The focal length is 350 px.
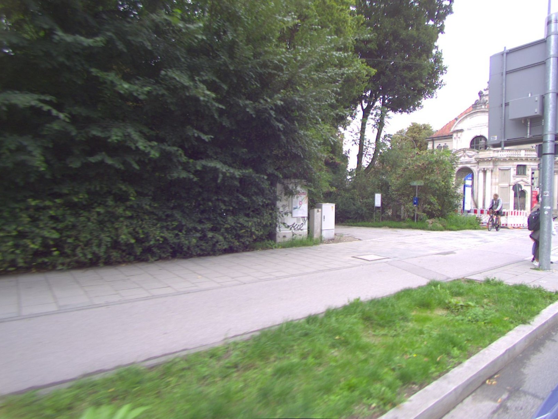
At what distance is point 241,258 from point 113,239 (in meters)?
2.51

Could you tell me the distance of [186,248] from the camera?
794 centimetres

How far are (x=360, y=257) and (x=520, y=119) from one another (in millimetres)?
5146

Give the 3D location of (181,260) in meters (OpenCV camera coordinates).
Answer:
(-2.00, 1.01, 7.25)

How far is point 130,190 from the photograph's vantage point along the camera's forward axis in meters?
6.50

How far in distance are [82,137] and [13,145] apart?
1.22m

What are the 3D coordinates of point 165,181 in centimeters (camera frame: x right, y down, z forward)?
(-241, -58, 752)

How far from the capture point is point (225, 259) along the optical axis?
7.46m

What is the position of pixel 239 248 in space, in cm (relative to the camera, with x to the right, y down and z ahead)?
(-98, 94, 874)

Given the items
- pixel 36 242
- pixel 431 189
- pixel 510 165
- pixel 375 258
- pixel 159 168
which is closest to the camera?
pixel 36 242

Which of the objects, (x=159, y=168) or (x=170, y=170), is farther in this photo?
(x=159, y=168)

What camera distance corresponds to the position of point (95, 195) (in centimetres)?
654

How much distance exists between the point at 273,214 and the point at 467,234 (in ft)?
30.0

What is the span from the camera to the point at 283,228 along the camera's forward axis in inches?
404

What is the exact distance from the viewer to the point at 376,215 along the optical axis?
19052mm

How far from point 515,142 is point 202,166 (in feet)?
25.5

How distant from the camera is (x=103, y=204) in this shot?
6.55 meters

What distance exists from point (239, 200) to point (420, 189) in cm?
1201

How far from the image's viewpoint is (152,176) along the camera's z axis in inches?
288

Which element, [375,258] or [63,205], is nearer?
[63,205]

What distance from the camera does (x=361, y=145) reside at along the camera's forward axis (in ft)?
71.4

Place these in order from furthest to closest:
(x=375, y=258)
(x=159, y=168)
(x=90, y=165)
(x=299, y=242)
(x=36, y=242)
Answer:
(x=299, y=242), (x=375, y=258), (x=159, y=168), (x=90, y=165), (x=36, y=242)

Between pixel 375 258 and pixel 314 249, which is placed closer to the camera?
pixel 375 258
